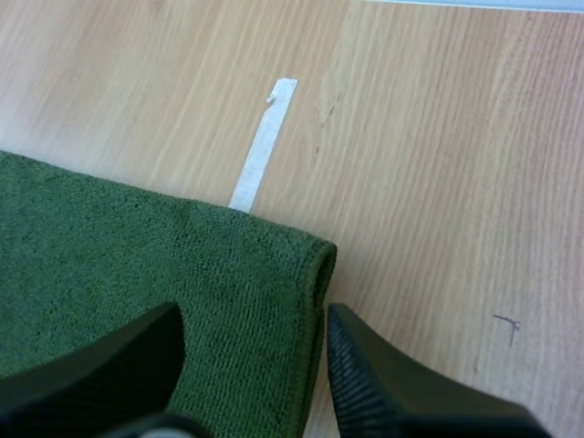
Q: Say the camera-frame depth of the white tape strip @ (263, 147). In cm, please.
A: 18.7 cm
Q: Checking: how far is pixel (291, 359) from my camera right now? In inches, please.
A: 5.6 in
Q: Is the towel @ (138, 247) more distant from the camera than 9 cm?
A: yes
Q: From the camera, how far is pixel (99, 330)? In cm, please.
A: 16.7 cm
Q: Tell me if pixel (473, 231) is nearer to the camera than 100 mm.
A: no
